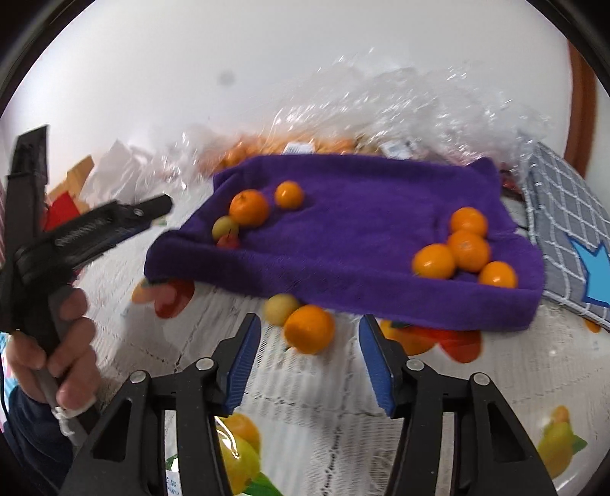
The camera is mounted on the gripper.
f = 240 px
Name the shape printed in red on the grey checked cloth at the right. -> It's a blue star, not red.
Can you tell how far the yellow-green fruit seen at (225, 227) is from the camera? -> 22.3 centimeters
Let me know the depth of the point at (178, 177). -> 34.8 centimeters
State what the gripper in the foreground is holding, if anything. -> Nothing; its jaws are open.
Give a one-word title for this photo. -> Fruit
